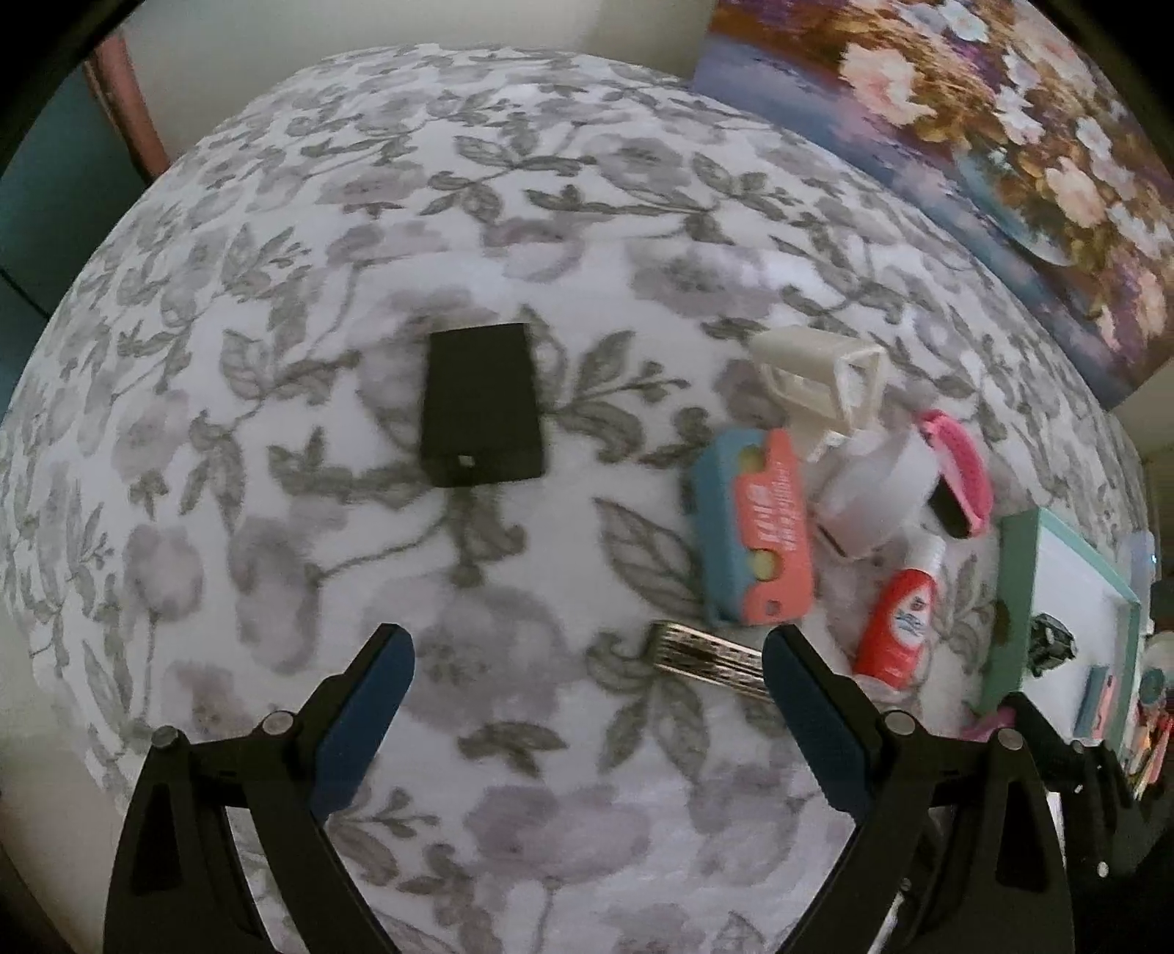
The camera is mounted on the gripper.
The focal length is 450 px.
For the black box, is its width over 4 inches? Return a boolean. False
Could you tell me how far apart the black box located at (478, 419) and the grey floral cloth located at (218, 511) really are? Use a full sentence. The estimated distance from the grey floral cloth located at (218, 511) to the black box located at (478, 419) is 5.1 inches.
Depth to the black box, please. Use a full sentence. The picture puts the black box at a depth of 5.5 inches.
